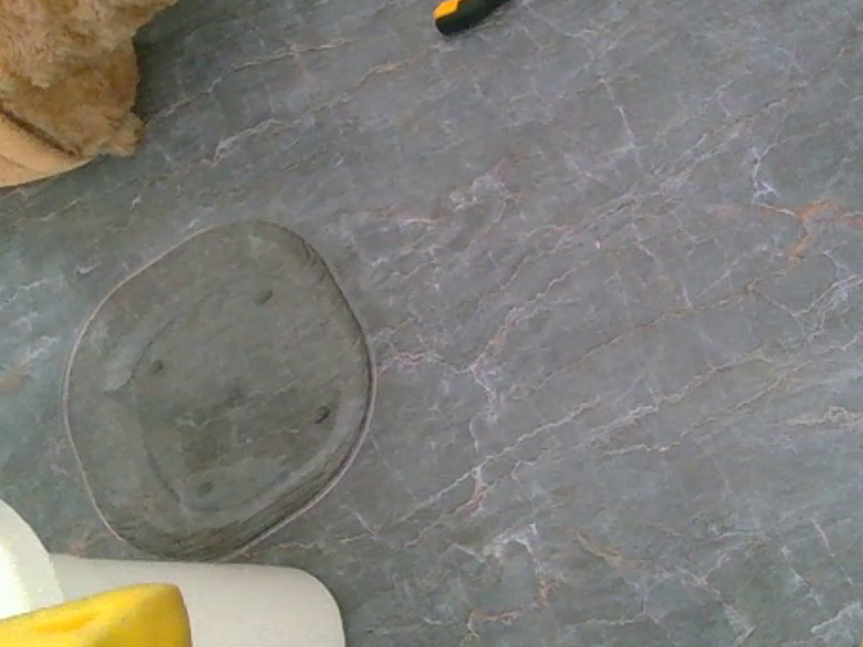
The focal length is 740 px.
<question>The thin round rippled plastic plate at [222, 379] width?
(A) 10.5in
(B) 18.8in
(C) 33.6in
(D) 5.8in</question>
<answer>(D)</answer>
<question>Let me know the depth of the thin round rippled plastic plate at [222, 379].
(A) 23.0in
(B) 13.4in</question>
<answer>(B)</answer>
